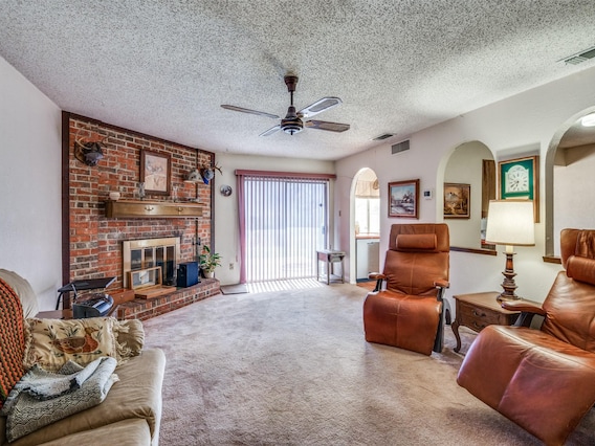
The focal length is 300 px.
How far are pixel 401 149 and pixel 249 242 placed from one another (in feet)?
10.1

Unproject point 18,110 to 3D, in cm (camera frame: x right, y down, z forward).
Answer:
(-225, -91, 240)

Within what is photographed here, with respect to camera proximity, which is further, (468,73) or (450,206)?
(450,206)

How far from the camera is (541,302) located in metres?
2.74

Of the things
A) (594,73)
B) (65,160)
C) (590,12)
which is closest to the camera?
(590,12)

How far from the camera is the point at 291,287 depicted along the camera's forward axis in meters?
5.47

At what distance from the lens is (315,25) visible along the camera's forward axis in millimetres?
1858

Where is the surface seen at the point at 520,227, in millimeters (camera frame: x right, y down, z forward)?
(1860, 39, 2575)

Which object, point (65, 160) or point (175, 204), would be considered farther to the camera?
point (175, 204)

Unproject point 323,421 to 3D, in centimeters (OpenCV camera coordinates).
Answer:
(16, 123, 189)

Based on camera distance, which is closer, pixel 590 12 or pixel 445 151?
pixel 590 12

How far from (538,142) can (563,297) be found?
140 centimetres

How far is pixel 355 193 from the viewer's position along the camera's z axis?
6.14m

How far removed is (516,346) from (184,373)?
2.38 m

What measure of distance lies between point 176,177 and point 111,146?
1.08 meters

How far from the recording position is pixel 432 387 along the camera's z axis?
227 cm

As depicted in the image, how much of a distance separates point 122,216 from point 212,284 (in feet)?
5.70

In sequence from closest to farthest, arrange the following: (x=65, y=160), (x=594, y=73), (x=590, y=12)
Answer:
(x=590, y=12), (x=594, y=73), (x=65, y=160)

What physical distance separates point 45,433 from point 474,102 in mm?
3964

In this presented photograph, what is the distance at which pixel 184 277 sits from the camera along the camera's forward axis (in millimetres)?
4532

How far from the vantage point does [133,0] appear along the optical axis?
1628 mm

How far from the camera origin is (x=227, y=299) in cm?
466

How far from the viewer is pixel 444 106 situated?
323 cm
